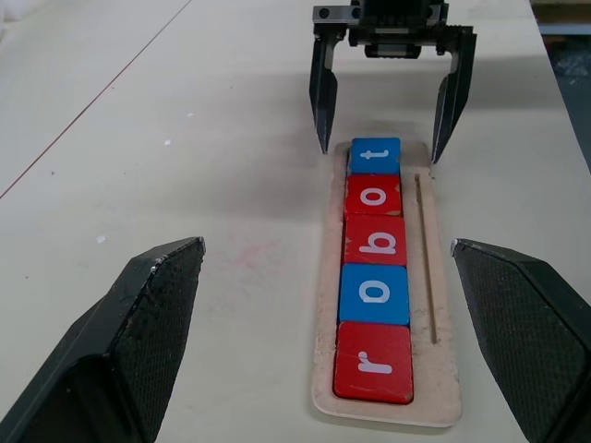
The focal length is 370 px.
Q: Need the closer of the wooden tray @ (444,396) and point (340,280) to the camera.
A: The wooden tray @ (444,396).
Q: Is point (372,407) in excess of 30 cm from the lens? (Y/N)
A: N.
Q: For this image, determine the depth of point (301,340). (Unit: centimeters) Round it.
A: 17 cm.
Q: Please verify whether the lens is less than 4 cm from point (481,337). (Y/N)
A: N.
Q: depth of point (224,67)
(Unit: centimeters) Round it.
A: 33 cm.
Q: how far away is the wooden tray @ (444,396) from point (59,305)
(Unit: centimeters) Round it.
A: 19 cm.
